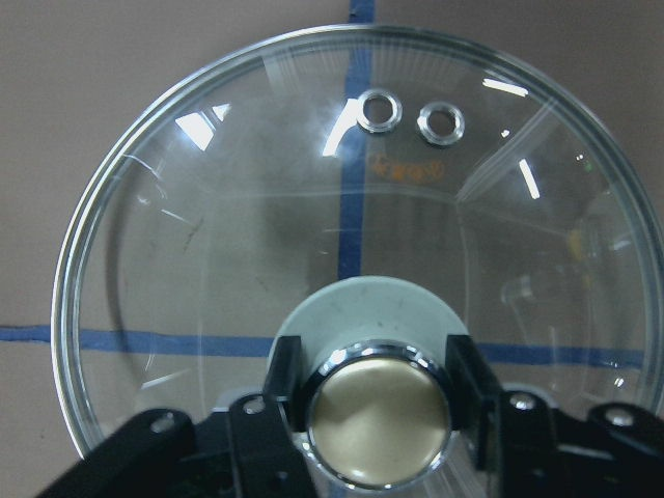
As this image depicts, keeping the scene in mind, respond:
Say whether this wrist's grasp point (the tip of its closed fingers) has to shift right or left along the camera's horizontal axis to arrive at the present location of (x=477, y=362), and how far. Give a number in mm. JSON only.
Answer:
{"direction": "right", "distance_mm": 26}

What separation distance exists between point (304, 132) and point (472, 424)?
13.2 cm

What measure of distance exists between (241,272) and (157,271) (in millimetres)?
37

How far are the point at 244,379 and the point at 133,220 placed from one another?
8.8cm

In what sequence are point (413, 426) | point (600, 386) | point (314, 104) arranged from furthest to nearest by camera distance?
point (600, 386) → point (314, 104) → point (413, 426)

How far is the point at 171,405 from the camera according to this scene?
22.9 cm

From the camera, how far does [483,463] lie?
3.24 inches

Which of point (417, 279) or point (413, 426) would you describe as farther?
point (417, 279)

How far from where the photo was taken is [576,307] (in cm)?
21.9

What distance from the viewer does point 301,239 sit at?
21.1cm

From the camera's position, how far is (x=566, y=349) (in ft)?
0.73

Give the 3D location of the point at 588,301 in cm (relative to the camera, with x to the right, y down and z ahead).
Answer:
(11.2, 2.4, 21.8)

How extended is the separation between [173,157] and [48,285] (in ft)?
0.27

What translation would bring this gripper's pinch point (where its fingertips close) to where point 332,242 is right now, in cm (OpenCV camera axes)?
(-1.5, -4.1, 5.2)

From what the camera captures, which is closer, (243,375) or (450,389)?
(450,389)

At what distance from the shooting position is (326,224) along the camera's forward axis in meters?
0.21

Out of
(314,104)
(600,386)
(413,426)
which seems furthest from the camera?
(600,386)

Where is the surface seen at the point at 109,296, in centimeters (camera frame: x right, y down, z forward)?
(-10.3, 2.2, 21.7)

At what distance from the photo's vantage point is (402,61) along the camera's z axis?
195mm

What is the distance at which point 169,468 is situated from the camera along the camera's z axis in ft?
0.31

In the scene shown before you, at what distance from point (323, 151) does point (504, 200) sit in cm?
8.0

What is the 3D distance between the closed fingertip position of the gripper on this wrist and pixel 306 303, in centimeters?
3.0

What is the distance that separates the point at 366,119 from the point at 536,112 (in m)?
0.07

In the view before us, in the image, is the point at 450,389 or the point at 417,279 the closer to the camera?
the point at 450,389

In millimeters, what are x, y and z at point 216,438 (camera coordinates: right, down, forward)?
(-27, 42, 106)

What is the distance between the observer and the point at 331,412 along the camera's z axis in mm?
132

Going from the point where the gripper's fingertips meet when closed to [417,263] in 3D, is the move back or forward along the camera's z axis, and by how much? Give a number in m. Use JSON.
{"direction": "forward", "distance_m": 0.054}
